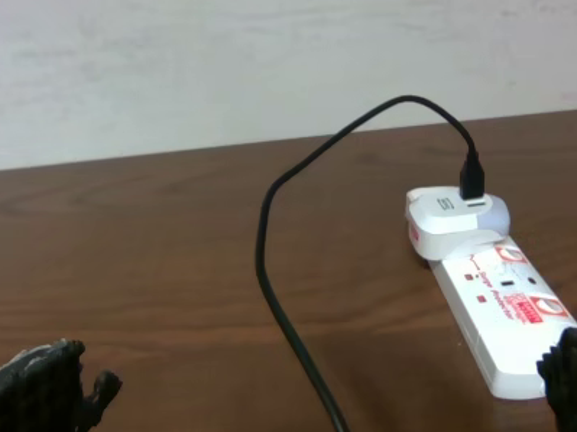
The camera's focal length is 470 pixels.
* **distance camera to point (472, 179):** 33.9 cm.
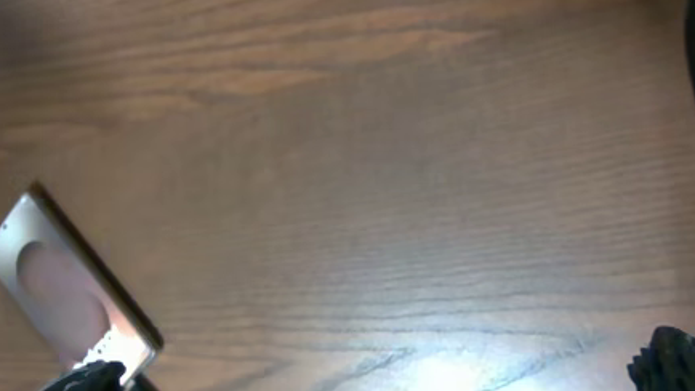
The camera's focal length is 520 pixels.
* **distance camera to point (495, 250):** 30.3 cm.
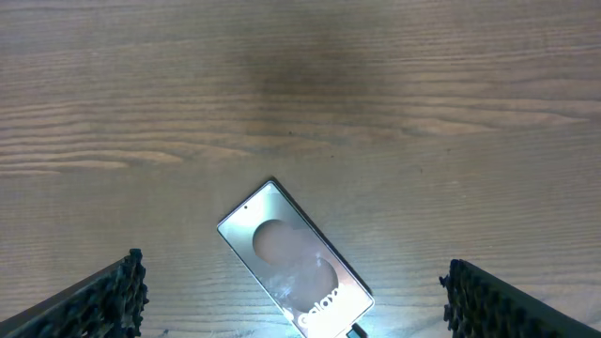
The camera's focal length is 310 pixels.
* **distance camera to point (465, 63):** 34.5 cm.
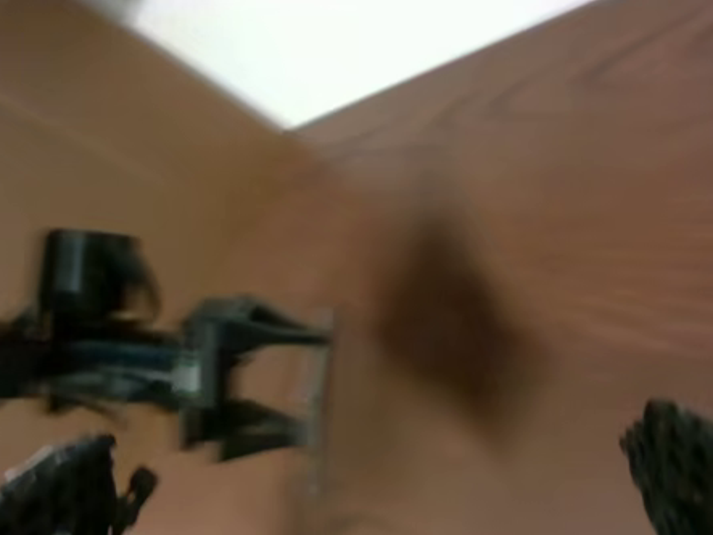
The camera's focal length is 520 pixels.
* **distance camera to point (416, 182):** 61.0 cm.
